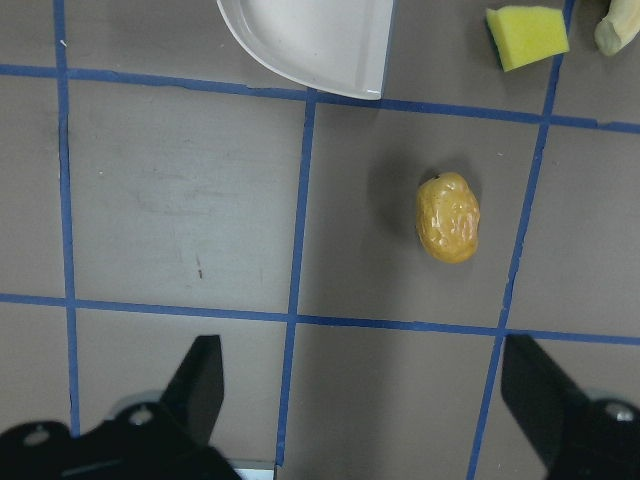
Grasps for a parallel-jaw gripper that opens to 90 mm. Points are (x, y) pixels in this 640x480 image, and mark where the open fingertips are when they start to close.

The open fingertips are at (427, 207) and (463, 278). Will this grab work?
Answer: No

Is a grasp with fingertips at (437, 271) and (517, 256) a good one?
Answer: No

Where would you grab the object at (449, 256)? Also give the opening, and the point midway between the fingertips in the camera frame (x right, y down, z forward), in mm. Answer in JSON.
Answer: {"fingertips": [[405, 218], [481, 215]], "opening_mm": 78, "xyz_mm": [121, -23, 470]}

